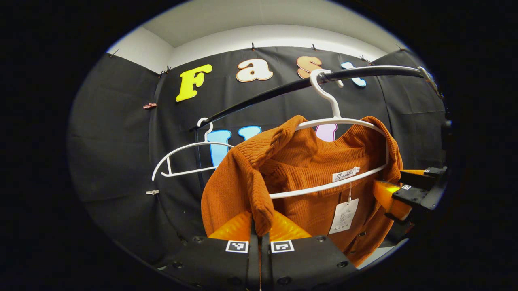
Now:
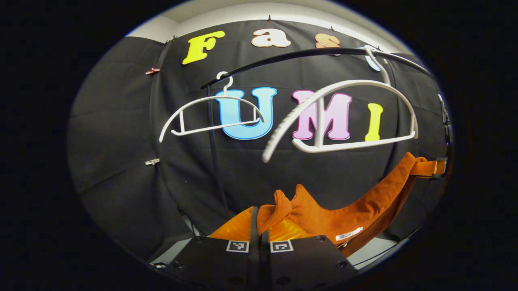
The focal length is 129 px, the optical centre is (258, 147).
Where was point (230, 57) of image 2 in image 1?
[217, 94]
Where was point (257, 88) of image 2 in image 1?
[243, 127]
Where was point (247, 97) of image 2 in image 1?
[233, 138]
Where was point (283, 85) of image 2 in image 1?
[268, 121]
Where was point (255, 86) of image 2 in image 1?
[241, 125]
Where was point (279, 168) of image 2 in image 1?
hidden
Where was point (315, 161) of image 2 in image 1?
hidden
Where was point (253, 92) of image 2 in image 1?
[240, 132]
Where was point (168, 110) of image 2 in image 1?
[165, 148]
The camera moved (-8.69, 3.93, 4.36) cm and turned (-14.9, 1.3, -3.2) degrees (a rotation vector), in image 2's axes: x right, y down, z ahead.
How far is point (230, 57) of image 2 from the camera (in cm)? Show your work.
In image 1: (217, 94)
Lens distortion: too large to triangulate
Estimated depth ~ 59.3 cm
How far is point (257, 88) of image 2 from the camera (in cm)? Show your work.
In image 1: (243, 127)
Lens distortion: too large to triangulate
Estimated depth ~ 63.8 cm
